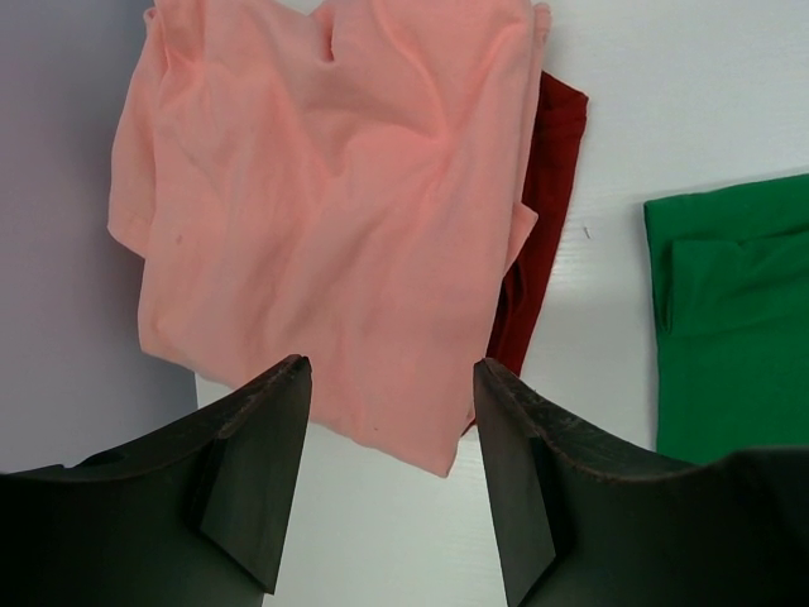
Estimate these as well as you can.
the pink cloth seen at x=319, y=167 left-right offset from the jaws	4.3 cm to the left
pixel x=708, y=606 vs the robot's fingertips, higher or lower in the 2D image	lower
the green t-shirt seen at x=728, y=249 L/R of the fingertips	right
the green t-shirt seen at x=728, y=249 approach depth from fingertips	8.6 cm
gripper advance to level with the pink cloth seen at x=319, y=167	15.3 cm
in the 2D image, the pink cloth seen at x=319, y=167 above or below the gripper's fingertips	above
